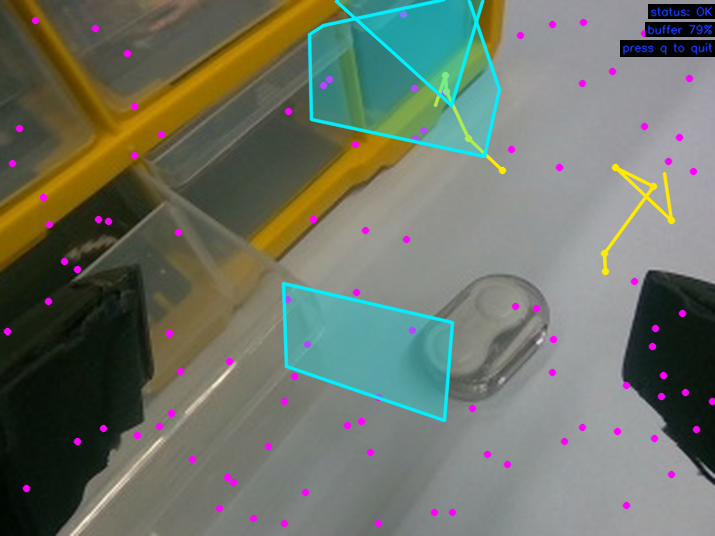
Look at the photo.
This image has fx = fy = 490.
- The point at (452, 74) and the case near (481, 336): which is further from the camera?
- The point at (452, 74) is more distant.
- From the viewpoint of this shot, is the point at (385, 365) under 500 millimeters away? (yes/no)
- yes
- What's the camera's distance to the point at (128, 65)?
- The camera is 169 millimeters from the point at (128, 65).
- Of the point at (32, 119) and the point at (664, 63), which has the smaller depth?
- The closer one is the point at (32, 119).
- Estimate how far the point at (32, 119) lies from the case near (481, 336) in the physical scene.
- They're about 191 millimeters apart.
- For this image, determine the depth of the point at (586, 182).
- Depth: 284 millimeters.
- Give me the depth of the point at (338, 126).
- 274 millimeters or so.
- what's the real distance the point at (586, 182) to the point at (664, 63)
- About 124 millimeters.
